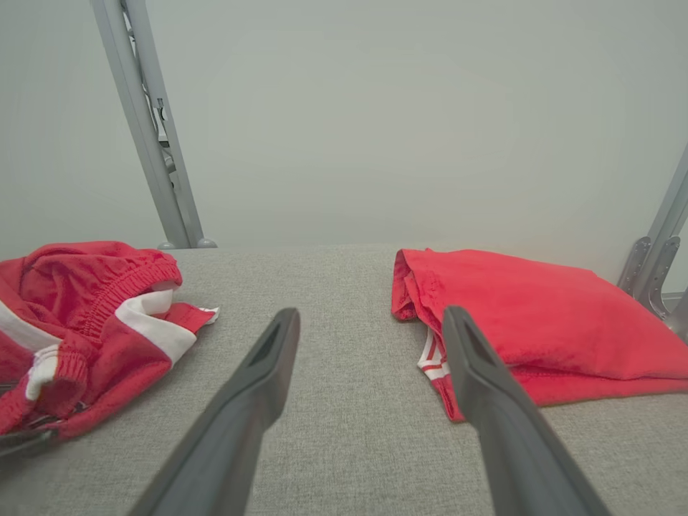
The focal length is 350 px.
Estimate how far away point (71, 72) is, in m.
0.547
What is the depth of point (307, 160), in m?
0.650
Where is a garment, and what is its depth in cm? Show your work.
Pixel: (50, 307)
Endpoints: (46, 246), (69, 439)
Size in the image = √((69 − 46)² + (439 − 246)²) = 194 px
True size ≈ 11.2 cm
Distance from the camera = focal length × true size ÷ size in the image = 350 × 11.2 ÷ 194 = 20.2 cm
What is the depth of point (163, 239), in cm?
70.9
